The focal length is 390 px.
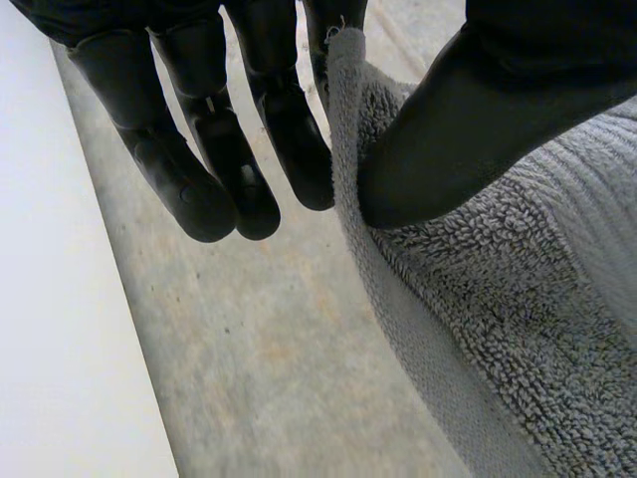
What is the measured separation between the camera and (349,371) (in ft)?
1.69

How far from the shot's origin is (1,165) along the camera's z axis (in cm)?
46.3

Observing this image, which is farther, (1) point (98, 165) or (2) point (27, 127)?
(1) point (98, 165)

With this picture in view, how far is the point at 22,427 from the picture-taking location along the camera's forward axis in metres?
0.33

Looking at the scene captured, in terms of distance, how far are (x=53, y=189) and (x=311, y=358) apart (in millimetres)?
428

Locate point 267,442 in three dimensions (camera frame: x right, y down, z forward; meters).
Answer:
(-0.068, 0.260, 0.504)

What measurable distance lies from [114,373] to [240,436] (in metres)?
0.18

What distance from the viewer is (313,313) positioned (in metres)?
0.54

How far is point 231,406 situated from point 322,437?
12.9cm

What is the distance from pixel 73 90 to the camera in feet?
2.33

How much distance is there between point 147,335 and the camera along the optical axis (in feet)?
1.85

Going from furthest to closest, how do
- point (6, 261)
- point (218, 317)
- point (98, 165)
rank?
1. point (98, 165)
2. point (218, 317)
3. point (6, 261)

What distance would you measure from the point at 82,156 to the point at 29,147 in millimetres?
135

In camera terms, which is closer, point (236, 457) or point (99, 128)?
point (236, 457)

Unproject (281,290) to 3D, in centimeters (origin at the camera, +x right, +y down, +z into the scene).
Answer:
(-5.4, 6.8, 55.7)

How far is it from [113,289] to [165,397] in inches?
6.76

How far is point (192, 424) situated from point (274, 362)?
137 mm

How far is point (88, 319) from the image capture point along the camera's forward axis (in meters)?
0.48

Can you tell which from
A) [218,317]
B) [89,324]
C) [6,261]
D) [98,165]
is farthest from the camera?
[98,165]

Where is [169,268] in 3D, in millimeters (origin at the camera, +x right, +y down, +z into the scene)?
(-227, 39, 590)

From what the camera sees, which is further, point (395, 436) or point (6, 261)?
point (395, 436)

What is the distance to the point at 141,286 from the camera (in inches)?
23.18

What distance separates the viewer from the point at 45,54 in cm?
73.9
